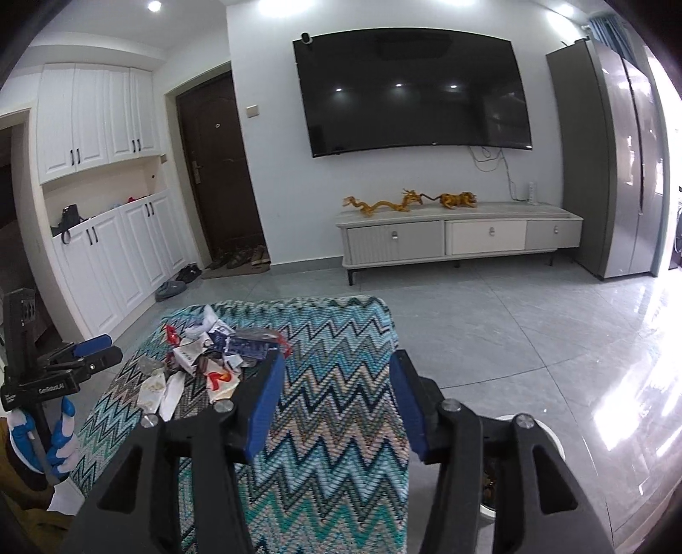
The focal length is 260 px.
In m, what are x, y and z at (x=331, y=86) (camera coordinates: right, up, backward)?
(-0.035, 1.227, -1.257)

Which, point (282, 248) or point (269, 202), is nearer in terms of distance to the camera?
point (269, 202)

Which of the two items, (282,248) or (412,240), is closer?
(412,240)

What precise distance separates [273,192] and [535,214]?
5.861 feet

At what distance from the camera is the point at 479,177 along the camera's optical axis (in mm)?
1486

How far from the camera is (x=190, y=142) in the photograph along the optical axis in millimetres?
2100

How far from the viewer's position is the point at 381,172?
60.81 inches

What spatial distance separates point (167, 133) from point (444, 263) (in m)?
2.774

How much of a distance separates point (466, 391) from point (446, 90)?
167.0cm

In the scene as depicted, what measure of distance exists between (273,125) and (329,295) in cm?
120.0

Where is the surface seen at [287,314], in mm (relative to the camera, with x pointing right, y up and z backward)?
(-107, -58, -546)

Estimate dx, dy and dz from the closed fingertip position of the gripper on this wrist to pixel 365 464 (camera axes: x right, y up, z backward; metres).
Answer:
(0.030, -0.163, -0.116)

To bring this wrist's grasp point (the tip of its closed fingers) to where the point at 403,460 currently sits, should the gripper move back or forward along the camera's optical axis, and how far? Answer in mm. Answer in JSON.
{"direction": "forward", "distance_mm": 113}

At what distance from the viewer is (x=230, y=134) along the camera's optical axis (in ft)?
6.700

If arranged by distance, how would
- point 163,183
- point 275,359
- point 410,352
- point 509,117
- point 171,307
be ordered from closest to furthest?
1. point 275,359
2. point 410,352
3. point 509,117
4. point 171,307
5. point 163,183

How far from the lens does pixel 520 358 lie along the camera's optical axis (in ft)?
2.786

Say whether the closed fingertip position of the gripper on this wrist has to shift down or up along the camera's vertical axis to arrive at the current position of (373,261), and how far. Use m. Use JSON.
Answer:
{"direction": "up", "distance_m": 0.189}

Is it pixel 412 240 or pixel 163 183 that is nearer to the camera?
pixel 412 240

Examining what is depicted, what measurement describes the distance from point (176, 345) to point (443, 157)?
1731 millimetres

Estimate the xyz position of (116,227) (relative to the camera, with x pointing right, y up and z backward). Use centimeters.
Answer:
(-176.2, 47.6, -149.2)

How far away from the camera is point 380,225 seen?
4.741ft

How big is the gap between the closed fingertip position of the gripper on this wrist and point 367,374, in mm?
266

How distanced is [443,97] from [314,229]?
4.184 feet

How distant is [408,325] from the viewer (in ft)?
3.924

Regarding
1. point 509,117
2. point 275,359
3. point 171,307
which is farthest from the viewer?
point 171,307

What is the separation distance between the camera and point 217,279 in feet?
7.117

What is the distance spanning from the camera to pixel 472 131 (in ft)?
4.271
